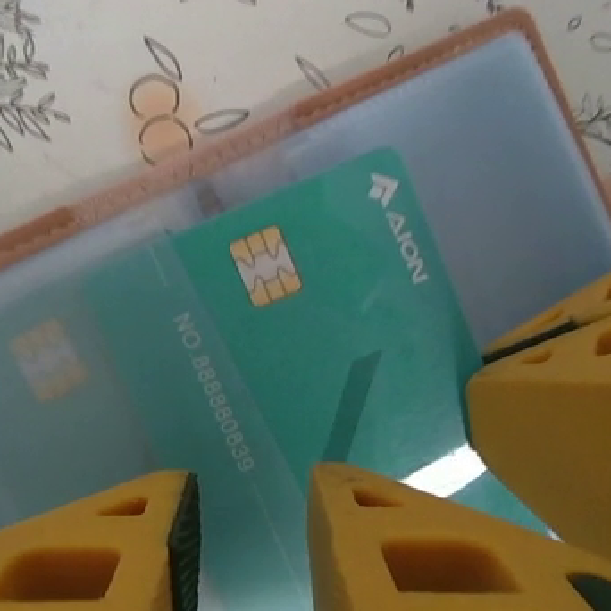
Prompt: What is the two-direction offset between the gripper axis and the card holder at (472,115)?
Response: 4.2 cm to the right and 3.6 cm up

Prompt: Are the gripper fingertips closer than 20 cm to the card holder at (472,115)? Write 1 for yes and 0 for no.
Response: 1

